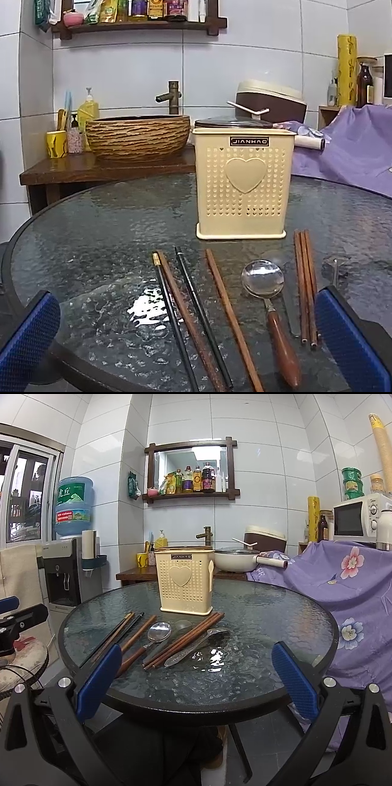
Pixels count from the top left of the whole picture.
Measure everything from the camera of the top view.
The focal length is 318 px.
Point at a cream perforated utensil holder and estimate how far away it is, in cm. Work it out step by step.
Location: (245, 189)
Edges: (197, 180), (289, 180)
Size in the image = 289 − 197 = 92 px
True size ≈ 13.1 cm
Depth = focal length × true size / size in the image = 318 × 13.1 / 92 = 45.3 cm
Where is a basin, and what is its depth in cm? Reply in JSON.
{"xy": [137, 136], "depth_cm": 98.6}
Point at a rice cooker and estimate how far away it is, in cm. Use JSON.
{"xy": [271, 102], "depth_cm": 119.2}
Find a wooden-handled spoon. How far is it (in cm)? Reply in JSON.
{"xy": [263, 281], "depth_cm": 31.7}
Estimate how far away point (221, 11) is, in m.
1.288
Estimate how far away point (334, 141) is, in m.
1.037
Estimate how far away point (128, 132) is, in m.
0.978
